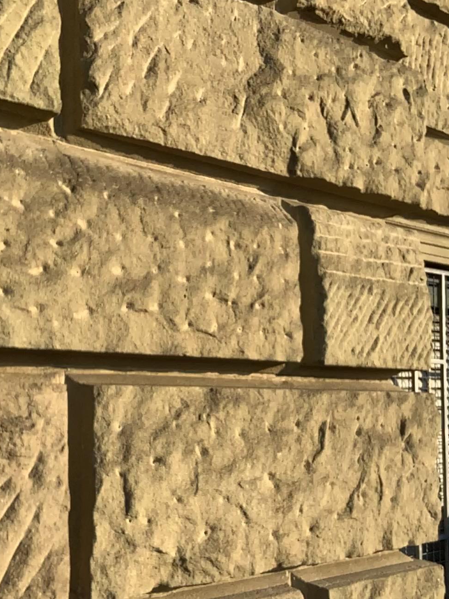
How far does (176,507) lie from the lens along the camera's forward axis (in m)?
1.61

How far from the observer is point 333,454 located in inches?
75.7

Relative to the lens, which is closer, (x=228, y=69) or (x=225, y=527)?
(x=225, y=527)

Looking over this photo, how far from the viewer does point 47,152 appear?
1527 mm

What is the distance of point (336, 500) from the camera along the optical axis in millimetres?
1918

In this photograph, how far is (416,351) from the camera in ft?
7.20

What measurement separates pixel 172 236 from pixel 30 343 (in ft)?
1.42

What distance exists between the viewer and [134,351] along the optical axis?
5.21 feet

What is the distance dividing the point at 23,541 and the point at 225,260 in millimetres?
783

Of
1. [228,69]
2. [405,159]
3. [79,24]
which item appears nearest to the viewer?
[79,24]

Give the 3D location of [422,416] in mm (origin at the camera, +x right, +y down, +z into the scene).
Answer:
(583, 345, 2171)

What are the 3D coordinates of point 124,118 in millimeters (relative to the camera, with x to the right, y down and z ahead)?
(-227, -410, 1705)

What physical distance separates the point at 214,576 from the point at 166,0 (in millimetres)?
1374

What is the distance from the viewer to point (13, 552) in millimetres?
1358

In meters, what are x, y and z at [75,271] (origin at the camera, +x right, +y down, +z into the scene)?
(-0.30, -0.06, 1.52)

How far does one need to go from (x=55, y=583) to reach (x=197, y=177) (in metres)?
0.98

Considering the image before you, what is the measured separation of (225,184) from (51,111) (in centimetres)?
47

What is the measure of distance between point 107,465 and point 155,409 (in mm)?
165

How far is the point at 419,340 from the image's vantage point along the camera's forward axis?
7.26ft

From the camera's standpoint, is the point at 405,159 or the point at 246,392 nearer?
the point at 246,392

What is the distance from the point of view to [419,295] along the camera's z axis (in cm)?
225

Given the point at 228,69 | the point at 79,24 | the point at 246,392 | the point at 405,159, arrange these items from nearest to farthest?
the point at 79,24 < the point at 246,392 < the point at 228,69 < the point at 405,159

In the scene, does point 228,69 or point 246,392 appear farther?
point 228,69
